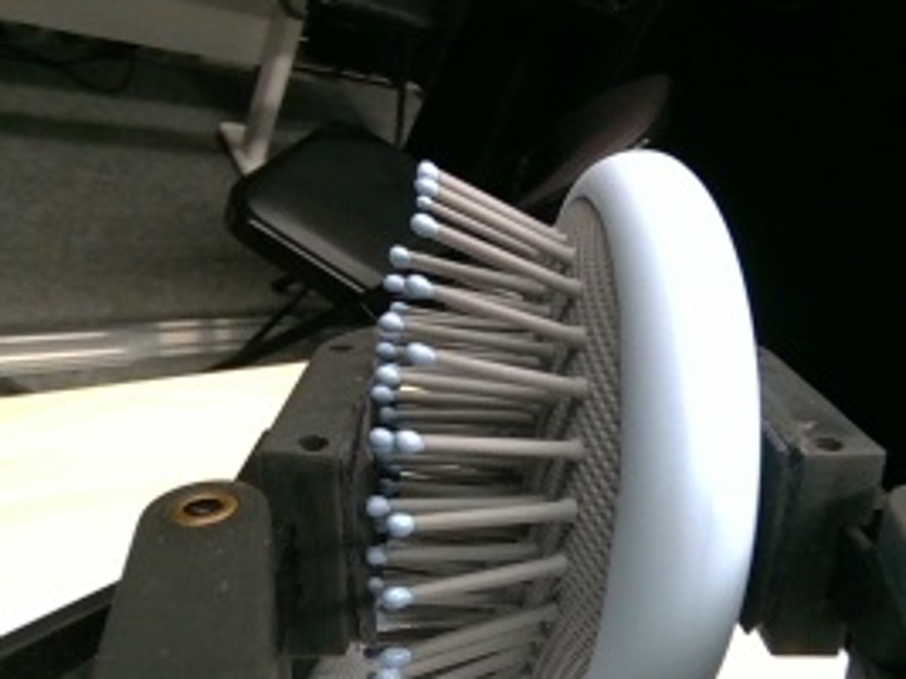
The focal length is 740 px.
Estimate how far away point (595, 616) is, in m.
0.08
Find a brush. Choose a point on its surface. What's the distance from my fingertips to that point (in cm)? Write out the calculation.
Where the fingertips would meet: at (556, 403), depth ~ 11.2 cm
Brush: at (558, 507), depth ~ 8.6 cm
Forward = object depth - fingertip depth = 8.6 - 11.2 = -2.6 cm
Right of the fingertips ~ -0.2 cm
Down from the fingertips ~ 1.2 cm
Straight-line distance = sqrt(forward**2 + right**2 + down**2) = sqrt((-2.6)**2 + (-0.2)**2 + 1.2**2) = 2.9 cm
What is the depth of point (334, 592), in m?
0.08
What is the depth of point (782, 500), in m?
0.08
